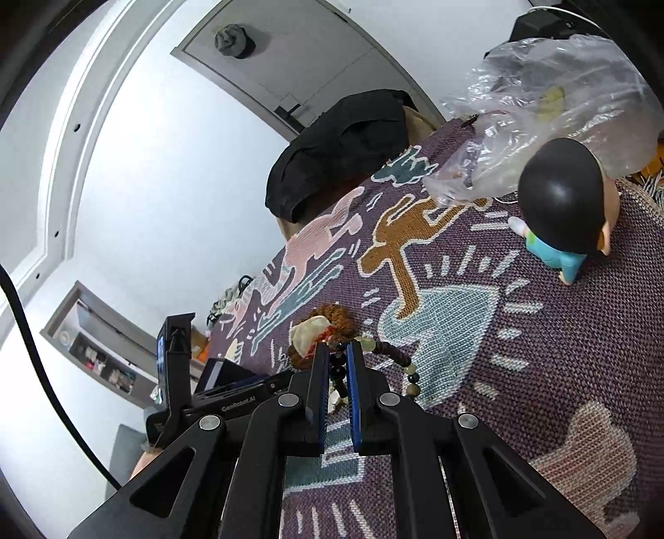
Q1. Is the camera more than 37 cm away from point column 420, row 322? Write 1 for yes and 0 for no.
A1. 0

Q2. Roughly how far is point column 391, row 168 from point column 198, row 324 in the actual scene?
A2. approx. 257.5 cm

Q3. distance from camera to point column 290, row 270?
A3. approx. 49.5 cm

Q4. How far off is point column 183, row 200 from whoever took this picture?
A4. approx. 157.7 cm

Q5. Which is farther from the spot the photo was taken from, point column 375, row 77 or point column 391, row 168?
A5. point column 375, row 77

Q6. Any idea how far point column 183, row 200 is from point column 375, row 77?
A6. approx. 157.4 cm

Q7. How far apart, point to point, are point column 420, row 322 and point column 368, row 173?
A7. approx. 48.7 cm

